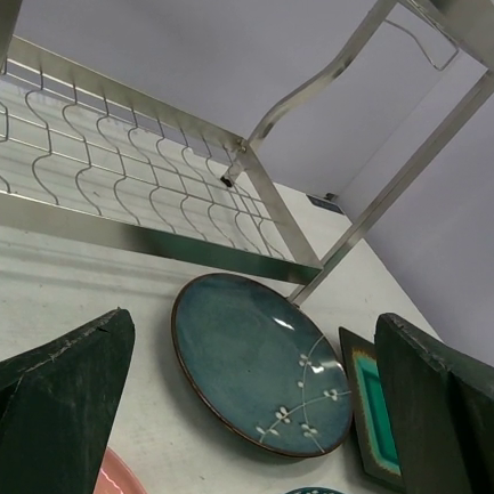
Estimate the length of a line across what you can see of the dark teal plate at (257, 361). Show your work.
Real span ≈ 20.7 cm
Opposite edges: (183, 288), (339, 444)
Apparent span = √((339 − 183)² + (444 − 288)²) = 221 px
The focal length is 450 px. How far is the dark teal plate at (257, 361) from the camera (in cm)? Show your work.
Depth = focal length × real span ÷ apparent span = 450 × 20.7 ÷ 221 = 42.1 cm
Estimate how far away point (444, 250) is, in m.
0.87
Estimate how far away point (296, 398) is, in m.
0.45
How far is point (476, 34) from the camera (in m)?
0.36
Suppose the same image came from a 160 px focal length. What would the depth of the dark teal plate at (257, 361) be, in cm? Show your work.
Depth = focal length × real span ÷ apparent span = 160 × 20.7 ÷ 221 = 15.0 cm
